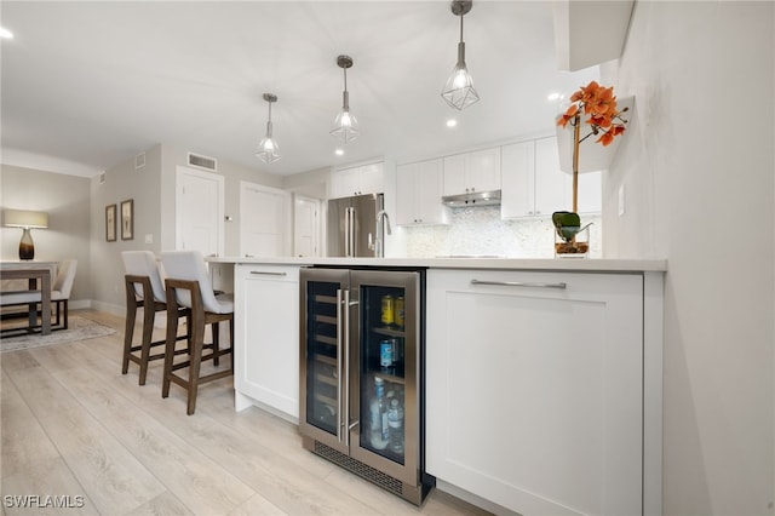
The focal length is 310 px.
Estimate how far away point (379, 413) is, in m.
1.27
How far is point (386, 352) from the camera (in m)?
1.26
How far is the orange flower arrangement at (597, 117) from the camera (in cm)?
104.2
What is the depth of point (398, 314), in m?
1.25
